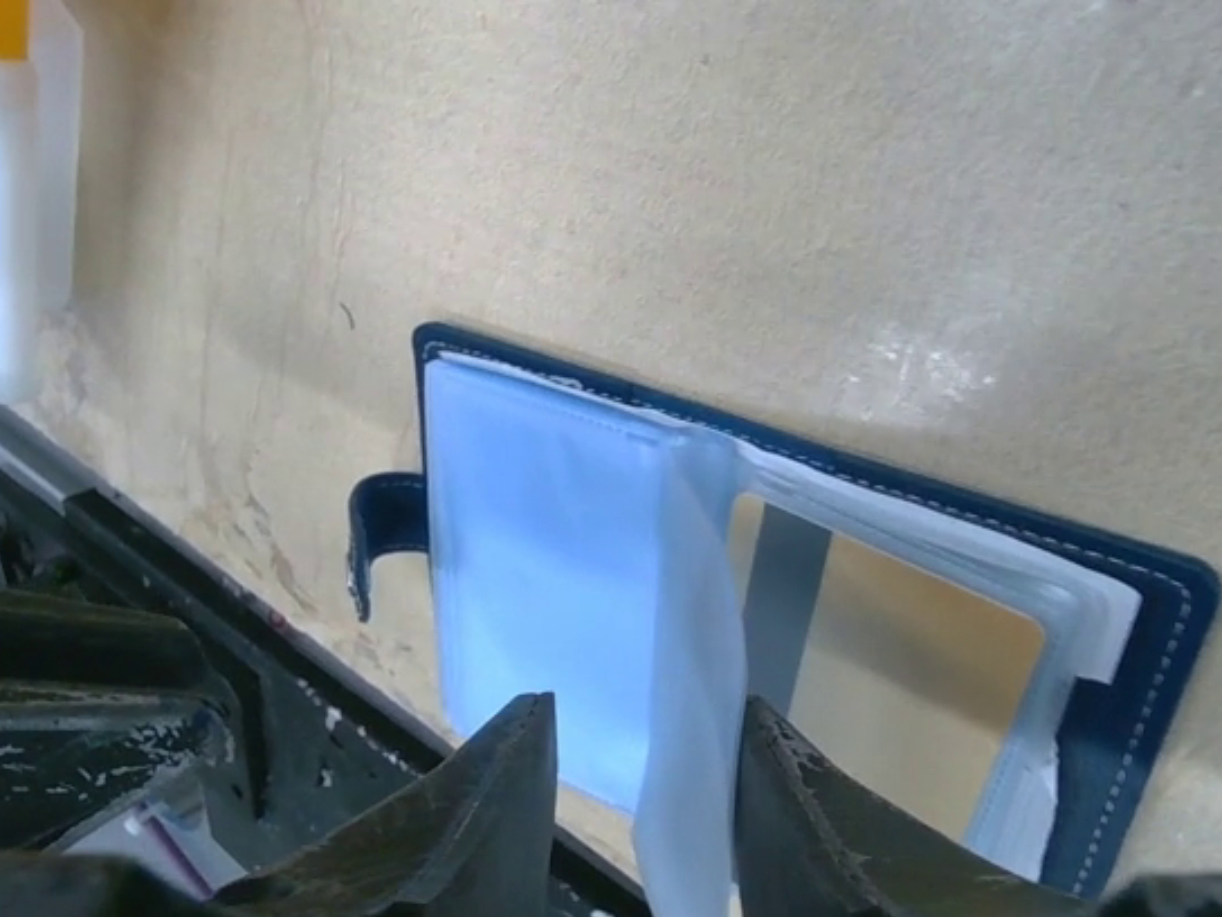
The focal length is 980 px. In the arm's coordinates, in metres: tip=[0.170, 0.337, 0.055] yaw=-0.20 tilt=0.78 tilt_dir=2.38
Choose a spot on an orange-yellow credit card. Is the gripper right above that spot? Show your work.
Orange-yellow credit card: at (926, 664)
Where the gripper would land: (768, 635)
Error right in the picture ≈ 0.029 m
Error up in the picture ≈ 0.005 m, after correcting for the viewing angle (in raw pixels, the point is below the landing spot)
Picture right, in the arm's axes = (cos(yaw), sin(yaw)) = (cos(-0.20), sin(-0.20)) = (0.980, -0.199)
Picture up, in the arm's axes = (-sin(yaw), cos(yaw)) = (0.199, 0.980)
Move = error right × picture right + error up × picture up = 0.029 × (0.980, -0.199) + 0.005 × (0.199, 0.980) = (0.029, -0.001) m
Target = tip + move = (0.170, 0.337) + (0.029, -0.001) = (0.199, 0.336) m
Distance to move = √(0.029² + (-0.001)²) = 0.029 m
Lined up (within 0.02 m)? 0.029 ≥ 0.02, so no
